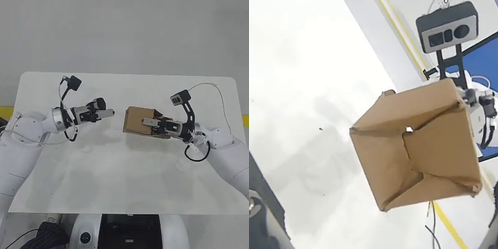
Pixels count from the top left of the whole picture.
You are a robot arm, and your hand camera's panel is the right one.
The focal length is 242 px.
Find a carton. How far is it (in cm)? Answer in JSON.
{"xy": [416, 147], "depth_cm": 19.6}
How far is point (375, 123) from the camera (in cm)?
17.6
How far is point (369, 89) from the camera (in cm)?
56.5
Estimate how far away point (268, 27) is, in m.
0.366
